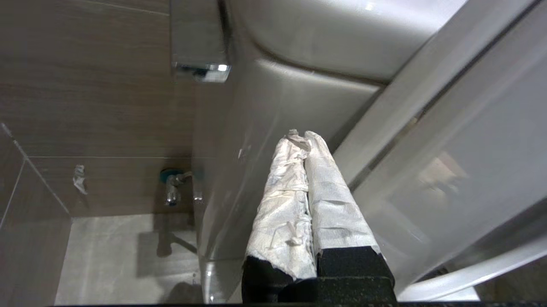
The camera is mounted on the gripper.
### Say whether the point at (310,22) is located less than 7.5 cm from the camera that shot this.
no

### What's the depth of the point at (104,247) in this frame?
66.3 cm

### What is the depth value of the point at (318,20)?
9.5 cm

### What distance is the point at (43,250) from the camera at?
53.1 cm

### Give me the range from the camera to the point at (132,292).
62.5 cm

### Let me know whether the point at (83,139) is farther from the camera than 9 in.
yes

